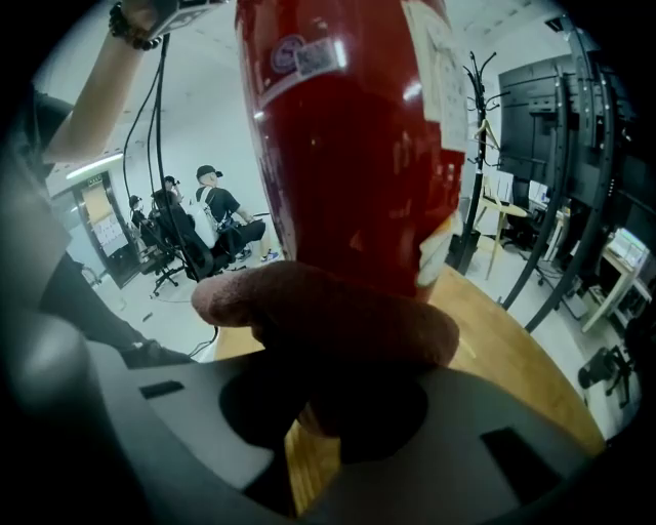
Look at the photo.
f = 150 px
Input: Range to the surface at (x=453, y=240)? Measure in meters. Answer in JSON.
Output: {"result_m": 1.066}
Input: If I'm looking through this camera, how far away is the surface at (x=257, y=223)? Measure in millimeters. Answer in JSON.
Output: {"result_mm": 1754}
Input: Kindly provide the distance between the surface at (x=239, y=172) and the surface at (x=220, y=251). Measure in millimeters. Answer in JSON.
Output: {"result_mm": 1281}
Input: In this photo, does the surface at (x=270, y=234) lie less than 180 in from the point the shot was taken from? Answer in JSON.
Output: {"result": true}
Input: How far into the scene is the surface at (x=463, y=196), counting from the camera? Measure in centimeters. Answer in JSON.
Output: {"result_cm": 124.1}
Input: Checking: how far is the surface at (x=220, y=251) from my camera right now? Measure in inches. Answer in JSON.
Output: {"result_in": 53.6}
